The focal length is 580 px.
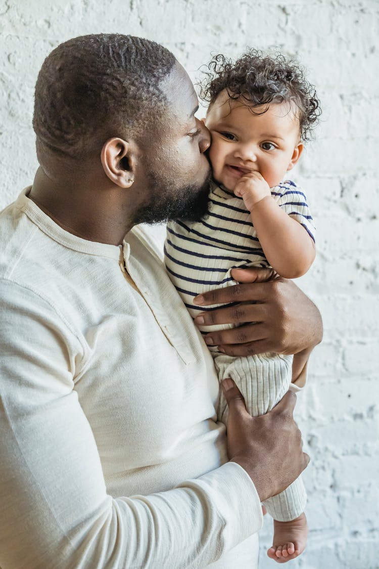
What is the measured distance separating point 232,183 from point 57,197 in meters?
0.35

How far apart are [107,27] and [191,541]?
3.92 ft

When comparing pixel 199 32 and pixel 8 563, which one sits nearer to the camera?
pixel 8 563

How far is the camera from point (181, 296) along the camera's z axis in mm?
1127

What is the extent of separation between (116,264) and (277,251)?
0.28 metres

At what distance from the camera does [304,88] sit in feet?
3.77

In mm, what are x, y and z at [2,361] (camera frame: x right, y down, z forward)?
(-238, 98, 739)

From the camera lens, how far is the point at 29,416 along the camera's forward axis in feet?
2.39

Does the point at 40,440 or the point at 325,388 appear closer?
the point at 40,440

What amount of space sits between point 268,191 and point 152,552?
62cm

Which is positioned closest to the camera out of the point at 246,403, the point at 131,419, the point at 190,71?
the point at 131,419

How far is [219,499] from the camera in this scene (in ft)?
2.79

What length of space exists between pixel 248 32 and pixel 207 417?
1061 mm

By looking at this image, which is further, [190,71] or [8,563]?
[190,71]

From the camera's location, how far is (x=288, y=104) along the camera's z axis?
1.09m

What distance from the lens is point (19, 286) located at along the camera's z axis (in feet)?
2.59

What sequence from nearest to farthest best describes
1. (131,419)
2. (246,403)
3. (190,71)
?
(131,419)
(246,403)
(190,71)

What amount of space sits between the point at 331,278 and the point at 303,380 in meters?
0.50

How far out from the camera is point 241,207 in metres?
1.09

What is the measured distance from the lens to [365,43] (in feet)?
5.42

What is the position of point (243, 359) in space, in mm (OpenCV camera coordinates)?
(103, 141, 1093)

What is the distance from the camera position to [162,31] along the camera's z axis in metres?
1.49

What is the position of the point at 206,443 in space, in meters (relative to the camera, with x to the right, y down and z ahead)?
(0.03, 0.28, 1.01)
